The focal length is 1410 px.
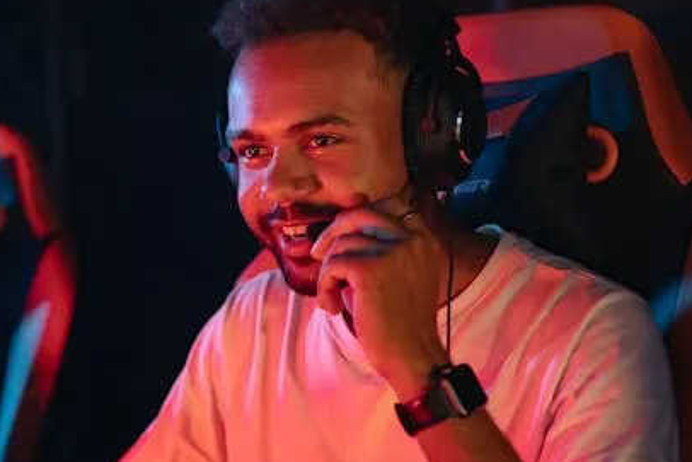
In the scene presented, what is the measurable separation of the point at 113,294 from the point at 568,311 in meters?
1.33

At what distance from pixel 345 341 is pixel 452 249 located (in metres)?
0.13

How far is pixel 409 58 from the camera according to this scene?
1281 mm

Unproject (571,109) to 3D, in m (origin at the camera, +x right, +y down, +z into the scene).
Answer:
(0.20, -0.11, 1.30)

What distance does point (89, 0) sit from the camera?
4.28 m

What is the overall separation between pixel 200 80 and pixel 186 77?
63 mm

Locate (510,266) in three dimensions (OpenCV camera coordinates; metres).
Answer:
(0.14, 0.03, 1.29)

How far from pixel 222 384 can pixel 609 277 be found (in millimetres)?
387

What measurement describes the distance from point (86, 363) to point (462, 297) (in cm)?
66

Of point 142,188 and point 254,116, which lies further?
point 142,188

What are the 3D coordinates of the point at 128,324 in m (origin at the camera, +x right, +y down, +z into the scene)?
(-0.37, 0.16, 2.37)

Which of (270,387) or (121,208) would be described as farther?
(121,208)

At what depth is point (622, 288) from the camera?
1244mm

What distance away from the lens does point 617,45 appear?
51.9 inches

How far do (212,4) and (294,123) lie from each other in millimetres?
2935

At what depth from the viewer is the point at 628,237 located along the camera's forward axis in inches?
52.3

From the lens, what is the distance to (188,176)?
7.77 feet

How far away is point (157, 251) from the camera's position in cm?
238

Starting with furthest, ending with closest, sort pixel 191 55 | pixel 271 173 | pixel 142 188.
1. pixel 191 55
2. pixel 142 188
3. pixel 271 173

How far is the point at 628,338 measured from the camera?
3.92 feet

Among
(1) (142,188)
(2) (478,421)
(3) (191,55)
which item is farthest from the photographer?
(3) (191,55)

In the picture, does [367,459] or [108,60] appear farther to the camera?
[108,60]

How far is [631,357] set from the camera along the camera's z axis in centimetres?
118
